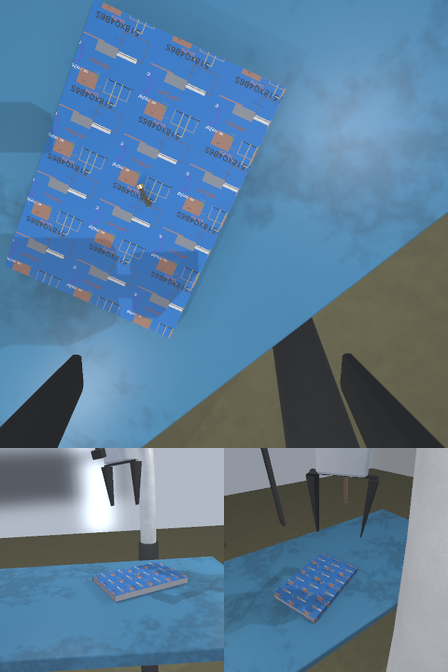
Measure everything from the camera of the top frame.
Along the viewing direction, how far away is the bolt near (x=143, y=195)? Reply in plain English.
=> Relative to the camera, the bolt near (x=143, y=195) sits at a depth of 33.7 cm.
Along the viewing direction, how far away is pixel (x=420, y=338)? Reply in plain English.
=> Relative to the camera, pixel (x=420, y=338) sits at a depth of 125.0 cm.
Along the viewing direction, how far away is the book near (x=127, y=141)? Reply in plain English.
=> Relative to the camera, the book near (x=127, y=141) sits at a depth of 33.2 cm.
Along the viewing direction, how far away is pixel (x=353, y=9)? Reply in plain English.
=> Relative to the camera, pixel (x=353, y=9) sits at a depth of 32.0 cm.
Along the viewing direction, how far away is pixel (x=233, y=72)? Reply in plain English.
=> Relative to the camera, pixel (x=233, y=72) sits at a depth of 31.6 cm.
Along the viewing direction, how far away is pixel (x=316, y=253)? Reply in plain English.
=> Relative to the camera, pixel (x=316, y=253) sits at a depth of 36.5 cm.
